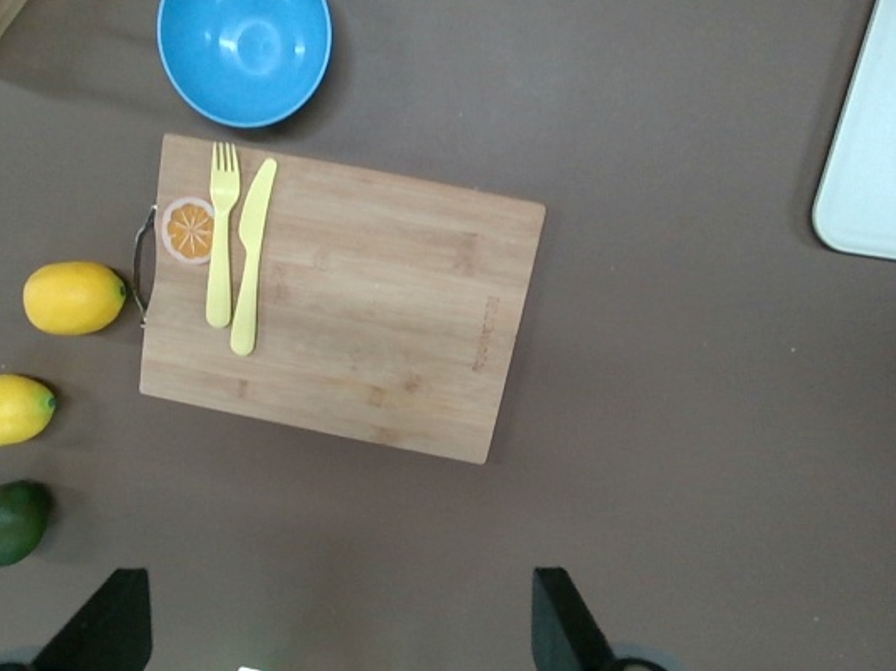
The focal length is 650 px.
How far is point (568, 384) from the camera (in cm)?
58.3
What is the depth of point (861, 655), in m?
0.616
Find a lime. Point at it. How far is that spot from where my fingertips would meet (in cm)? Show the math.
Where the fingertips would meet: pixel (343, 581), depth ~ 16.4 cm
Lime: pixel (12, 522), depth ~ 60.1 cm
Forward = object depth - fingertip depth = 60.1 - 16.4 = 43.7 cm
Right of the fingertips ~ -33.7 cm
Down from the fingertips ~ 11.2 cm
Total distance = sqrt(forward**2 + right**2 + down**2) = sqrt(43.7**2 + (-33.7)**2 + 11.2**2) = 56.3 cm
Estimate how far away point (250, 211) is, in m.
0.556
